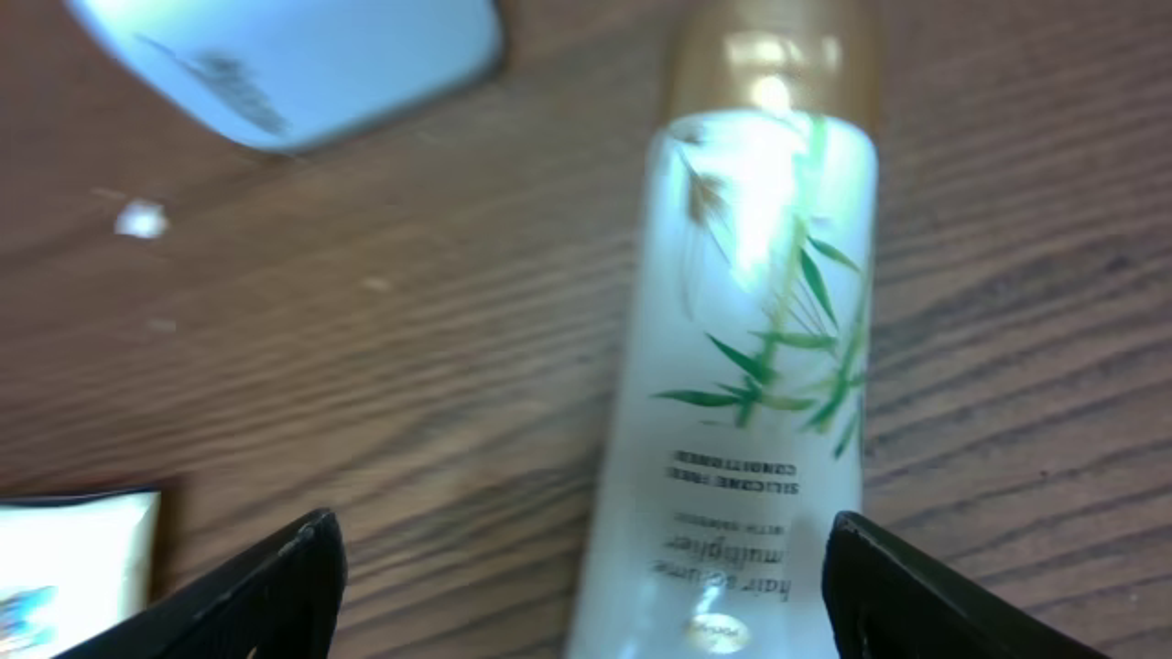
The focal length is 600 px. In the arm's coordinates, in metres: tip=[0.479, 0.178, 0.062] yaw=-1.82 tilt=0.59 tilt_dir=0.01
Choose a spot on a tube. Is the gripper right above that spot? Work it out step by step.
Tube: at (735, 454)
Going straight down, the gripper lands at: (604, 514)
Gap right in the image ≈ 0.027 m
Gap up in the image ≈ 0.013 m
Image right, in the arm's axes = (cos(yaw), sin(yaw)) = (cos(-1.82), sin(-1.82)) = (-0.247, -0.969)
Image up, in the arm's axes = (-sin(yaw), cos(yaw)) = (0.969, -0.247)
Move = gap right × image right + gap up × image up = 0.027 × (-0.247, -0.969) + 0.013 × (0.969, -0.247) = (0.006, -0.029) m
Target = tip + move = (0.479, 0.178) + (0.006, -0.029) = (0.485, 0.149) m
Length of the move = √(0.006² + (-0.029)²) = 0.030 m
Lined up (within 0.02 m)? 0.030 ≥ 0.02, so no
